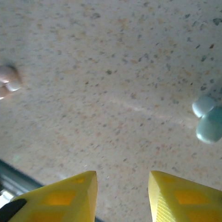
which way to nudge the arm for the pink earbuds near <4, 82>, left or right left
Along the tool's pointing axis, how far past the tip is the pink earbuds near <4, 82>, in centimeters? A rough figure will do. 10
